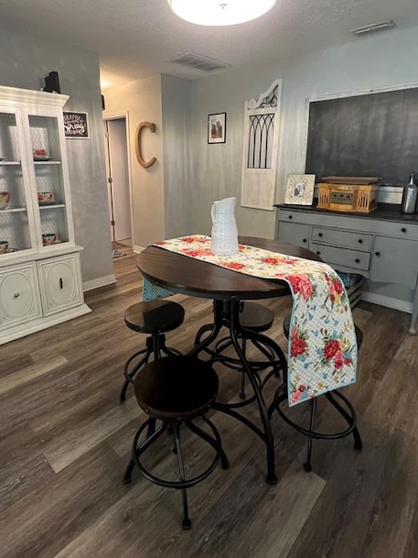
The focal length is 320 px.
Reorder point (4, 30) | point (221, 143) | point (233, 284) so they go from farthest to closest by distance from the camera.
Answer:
point (221, 143), point (4, 30), point (233, 284)

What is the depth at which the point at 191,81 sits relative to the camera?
12.7 ft

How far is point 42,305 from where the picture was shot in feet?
8.77

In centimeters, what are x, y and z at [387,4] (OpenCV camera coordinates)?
(121, -187, 200)

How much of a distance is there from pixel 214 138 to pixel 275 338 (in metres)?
2.67

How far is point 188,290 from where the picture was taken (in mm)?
1341

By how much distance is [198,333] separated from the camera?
2.08 m

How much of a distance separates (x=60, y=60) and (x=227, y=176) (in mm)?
2238

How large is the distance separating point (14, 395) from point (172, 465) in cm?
109

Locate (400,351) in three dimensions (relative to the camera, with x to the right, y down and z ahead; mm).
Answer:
(1402, 503, 2549)

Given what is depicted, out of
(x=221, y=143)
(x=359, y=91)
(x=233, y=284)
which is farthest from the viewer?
(x=221, y=143)

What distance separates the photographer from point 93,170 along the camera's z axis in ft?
10.3

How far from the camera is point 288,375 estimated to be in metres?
1.42

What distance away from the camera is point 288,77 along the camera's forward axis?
10.4 feet

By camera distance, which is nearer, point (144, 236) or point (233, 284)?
point (233, 284)

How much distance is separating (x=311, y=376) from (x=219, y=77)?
365 centimetres

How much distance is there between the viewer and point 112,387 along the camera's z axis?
209cm

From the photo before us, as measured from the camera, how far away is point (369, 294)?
130 inches

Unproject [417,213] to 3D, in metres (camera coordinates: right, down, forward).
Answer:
(1.70, -0.56, 2.67)

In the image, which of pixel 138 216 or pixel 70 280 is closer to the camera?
pixel 70 280

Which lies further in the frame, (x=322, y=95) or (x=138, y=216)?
(x=138, y=216)

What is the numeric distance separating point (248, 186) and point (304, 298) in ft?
9.09

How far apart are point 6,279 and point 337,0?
310 centimetres
